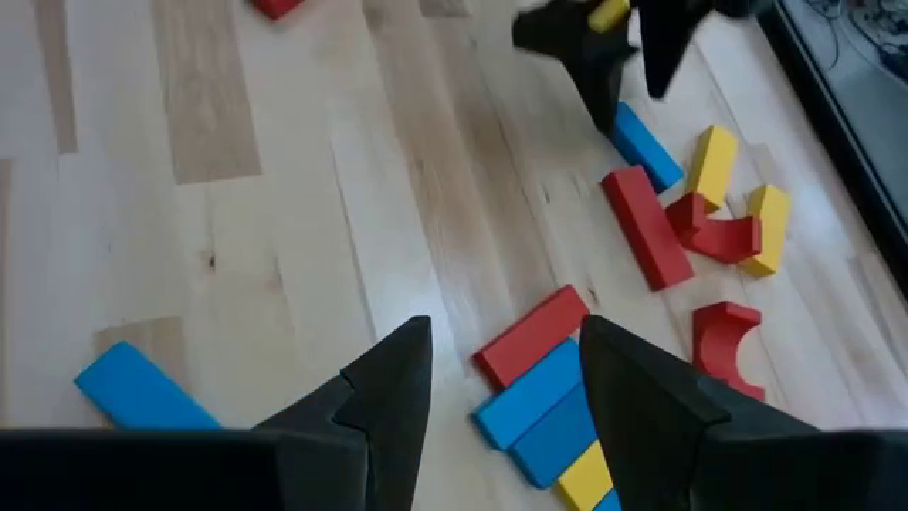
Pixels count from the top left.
Side of the yellow block located at (768, 200) with respect to the end effector: left or right?
=> right
Approach-axis distance from fingertips to the yellow block located at (768, 200), please. No need to be exact. Write numbers in words.
=> ten inches
Going by the picture from the wrist, should the gripper shift up or shift down to point at the red block located at (525, 342)?
=> down
can u tell if the red block located at (525, 342) is left or right of gripper
=> right
What advance is still needed to bring the fingertips level with the red block located at (525, 342)? No need to be exact. Write numbers in words.
=> five inches
